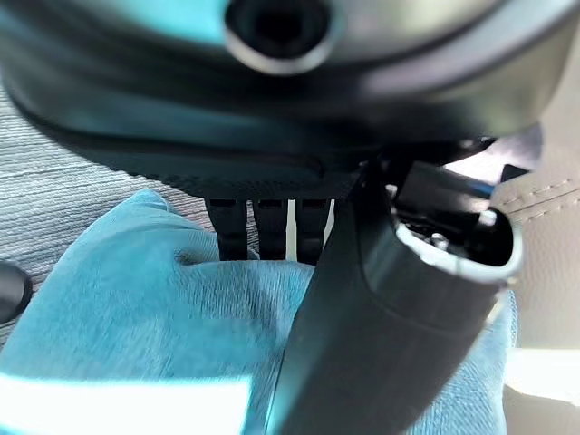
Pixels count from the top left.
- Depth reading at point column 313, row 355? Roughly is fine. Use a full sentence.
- Seen from the camera, point column 313, row 355 lies at a depth of 9 centimeters.
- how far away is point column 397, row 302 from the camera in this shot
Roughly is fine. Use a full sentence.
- By my estimate, point column 397, row 302 is 7 centimeters from the camera.
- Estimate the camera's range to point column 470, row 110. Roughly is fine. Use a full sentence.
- Point column 470, row 110 lies at roughly 5 centimeters from the camera.
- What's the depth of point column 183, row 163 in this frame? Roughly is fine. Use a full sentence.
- In camera coordinates, point column 183, row 163 has a depth of 7 centimeters.
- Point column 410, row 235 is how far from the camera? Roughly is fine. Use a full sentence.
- Seen from the camera, point column 410, row 235 lies at a depth of 6 centimeters.
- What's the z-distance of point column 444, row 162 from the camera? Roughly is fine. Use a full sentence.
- Along the camera's viewing axis, point column 444, row 162 is 6 centimeters out.
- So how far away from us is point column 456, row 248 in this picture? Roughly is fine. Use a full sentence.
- The distance between the lens and point column 456, row 248 is 6 centimeters.
